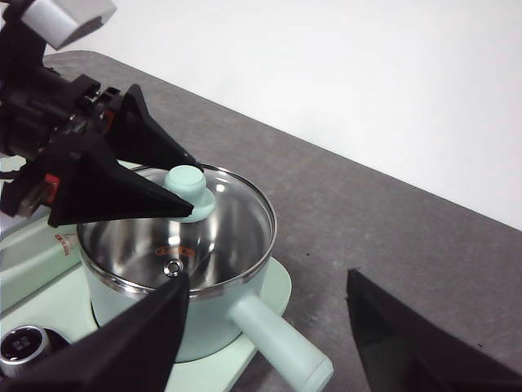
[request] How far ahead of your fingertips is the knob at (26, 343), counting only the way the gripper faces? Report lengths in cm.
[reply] Roughly 10.7 cm.
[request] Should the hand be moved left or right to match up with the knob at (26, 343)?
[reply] Left.
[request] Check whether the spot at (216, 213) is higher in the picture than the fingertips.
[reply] Yes.
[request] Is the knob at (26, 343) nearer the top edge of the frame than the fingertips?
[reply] No.
